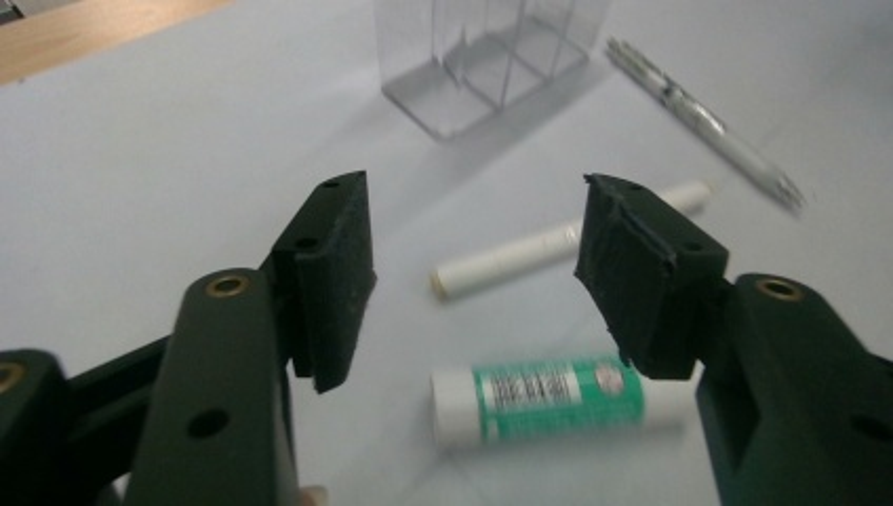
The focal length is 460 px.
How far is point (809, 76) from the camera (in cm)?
29.1
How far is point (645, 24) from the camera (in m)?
0.311
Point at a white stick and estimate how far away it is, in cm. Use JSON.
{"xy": [472, 273], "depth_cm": 19.2}
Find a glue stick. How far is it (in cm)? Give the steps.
Position in the image: (510, 401)
Edge pixels: (559, 362), (567, 431)
Apparent size = sqrt((567 - 559)**2 + (431 - 362)**2) = 69 px
Actual size ~ 2.3 cm
Distance = focal length * actual size / apparent size = 460 * 2.3 / 69 = 15.3 cm
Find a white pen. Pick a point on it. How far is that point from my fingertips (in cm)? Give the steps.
Where the fingertips would meet: pixel (466, 233), depth ~ 10.8 cm
White pen: pixel (767, 176), depth ~ 23.6 cm
Ahead = object depth - fingertip depth = 23.6 - 10.8 = 12.8 cm
Right of the fingertips ~ 16.2 cm
Down from the fingertips ~ -3.6 cm
Straight-line distance = sqrt(ahead**2 + right**2 + down**2) = sqrt(12.8**2 + 16.2**2 + (-3.6)**2) = 21.0 cm
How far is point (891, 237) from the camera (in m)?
0.226
